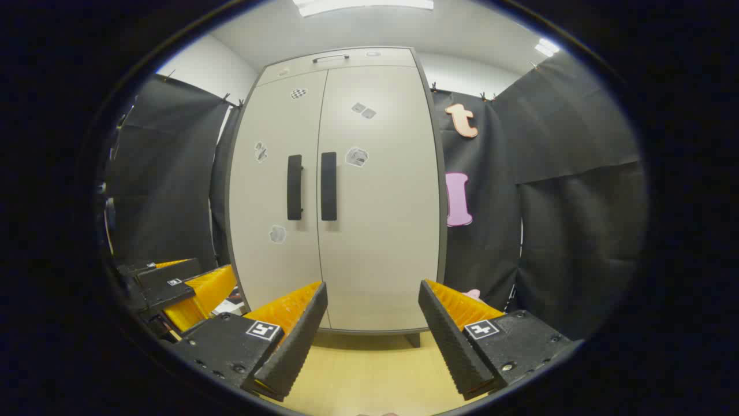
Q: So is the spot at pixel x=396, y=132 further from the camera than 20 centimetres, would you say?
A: Yep.
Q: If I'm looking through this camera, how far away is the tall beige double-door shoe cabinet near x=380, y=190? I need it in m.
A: Looks like 0.368 metres.
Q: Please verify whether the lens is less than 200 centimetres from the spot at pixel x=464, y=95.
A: Yep.
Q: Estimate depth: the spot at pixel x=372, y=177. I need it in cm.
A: Approximately 36.7 centimetres.
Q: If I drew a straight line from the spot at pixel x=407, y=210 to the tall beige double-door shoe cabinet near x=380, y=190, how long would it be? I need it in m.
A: approx 0.071 metres
